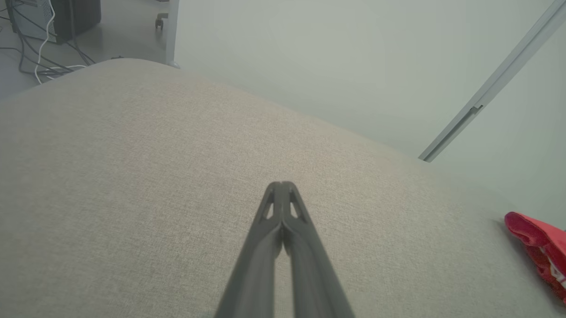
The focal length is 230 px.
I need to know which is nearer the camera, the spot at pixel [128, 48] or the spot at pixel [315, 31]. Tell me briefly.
Closer: the spot at pixel [315, 31]
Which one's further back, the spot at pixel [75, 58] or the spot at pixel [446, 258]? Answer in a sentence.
It would be the spot at pixel [75, 58].
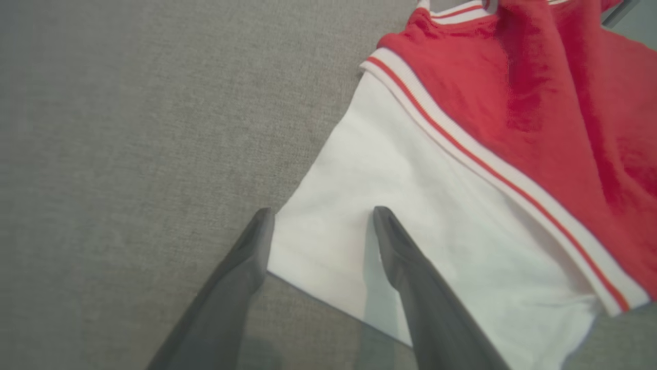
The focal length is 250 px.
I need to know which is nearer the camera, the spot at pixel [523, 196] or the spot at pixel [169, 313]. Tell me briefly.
Closer: the spot at pixel [169, 313]
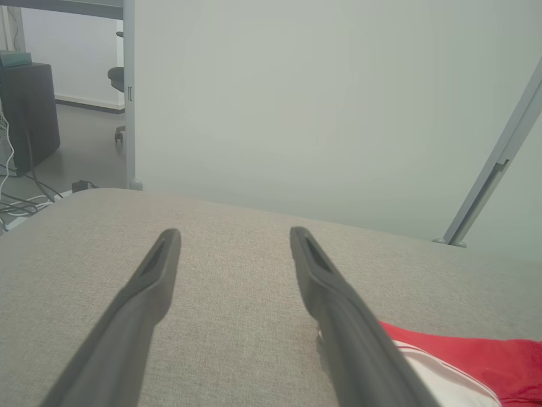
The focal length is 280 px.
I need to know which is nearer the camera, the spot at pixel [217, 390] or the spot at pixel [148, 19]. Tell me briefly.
Closer: the spot at pixel [217, 390]
